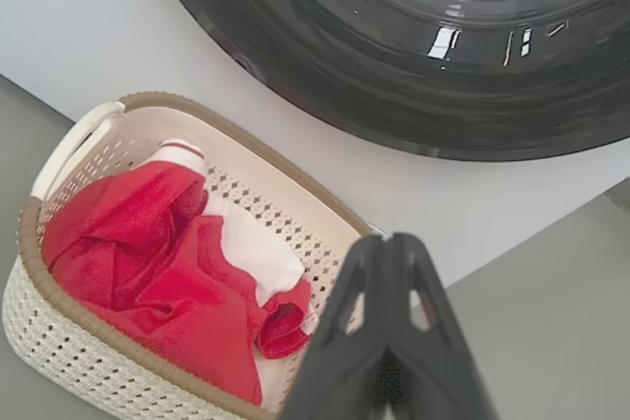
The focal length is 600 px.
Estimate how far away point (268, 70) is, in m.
0.451
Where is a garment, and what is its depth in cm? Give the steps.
Position in the image: (163, 255)
Opposite edges: (96, 182), (254, 351)
Apparent size = √((254 - 96)² + (351 - 182)²) = 231 px
Actual size ≈ 17.6 cm
Distance from the camera = focal length × actual size / apparent size = 600 × 17.6 / 231 = 45.7 cm
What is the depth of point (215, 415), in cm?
39.0
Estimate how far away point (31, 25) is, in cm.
50.1
